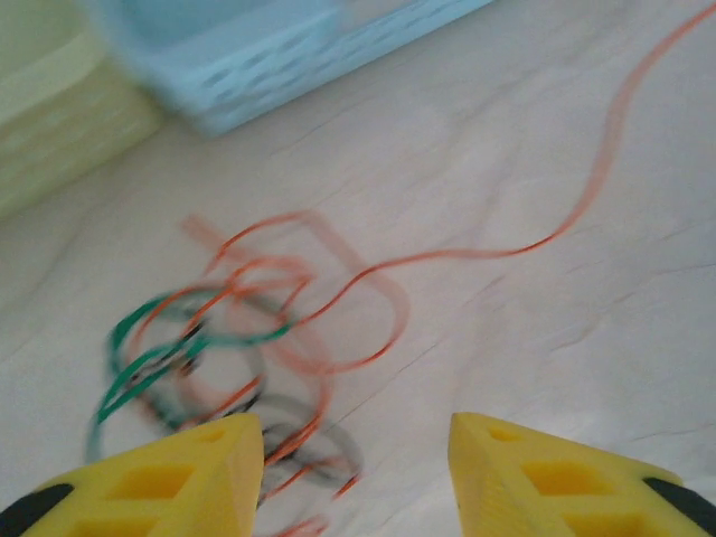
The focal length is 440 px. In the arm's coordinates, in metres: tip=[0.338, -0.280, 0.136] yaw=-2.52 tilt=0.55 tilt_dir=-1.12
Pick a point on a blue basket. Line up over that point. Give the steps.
Blue basket: at (264, 56)
Spot straight below the gripper: (328, 367)
Offset right in the picture ≈ -0.027 m
Offset up in the picture ≈ 0.117 m
Picture right, in the arm's axes = (cos(yaw), sin(yaw)) = (cos(-2.52), sin(-2.52)) = (-0.813, -0.582)
Picture up, in the arm's axes = (-sin(yaw), cos(yaw)) = (0.582, -0.813)
Move = offset right × picture right + offset up × picture up = -0.027 × (-0.813, -0.582) + 0.117 × (0.582, -0.813) = (0.090, -0.079) m
Goal = tip + move = (0.338, -0.280) + (0.090, -0.079) = (0.428, -0.359) m
Distance to move = √(0.090² + (-0.079)²) = 0.120 m
Lined up already (within 0.02 m)? 0.120 ≥ 0.02, so no
